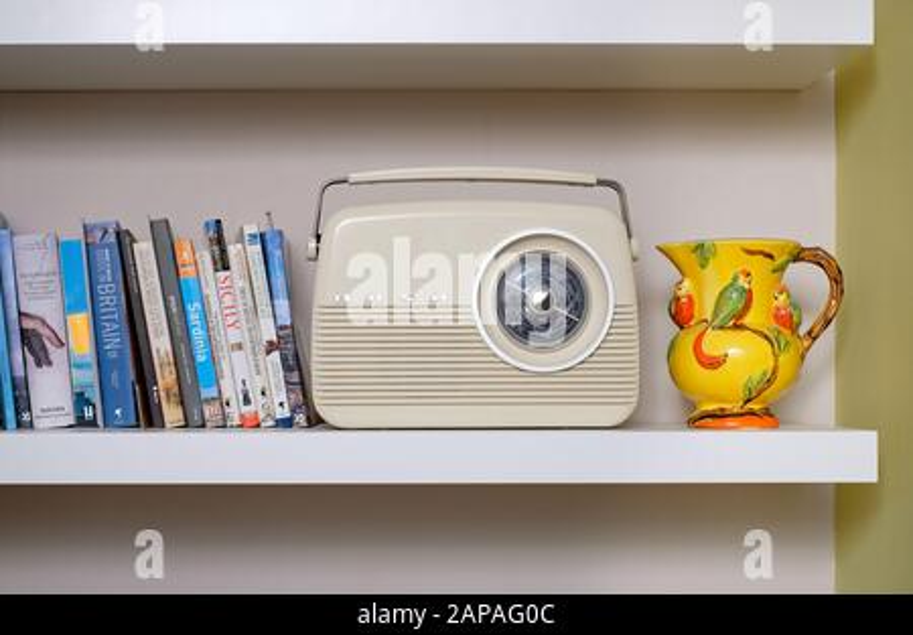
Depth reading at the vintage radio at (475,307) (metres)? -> 1.82 meters
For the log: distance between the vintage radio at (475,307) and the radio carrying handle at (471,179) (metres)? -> 0.15 meters
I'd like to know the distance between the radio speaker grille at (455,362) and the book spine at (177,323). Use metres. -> 0.31 meters
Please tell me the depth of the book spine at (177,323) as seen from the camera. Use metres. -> 1.90 meters
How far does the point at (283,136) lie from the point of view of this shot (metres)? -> 2.10 meters
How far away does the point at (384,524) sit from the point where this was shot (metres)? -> 2.09 meters
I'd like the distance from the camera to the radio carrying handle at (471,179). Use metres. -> 1.89 meters
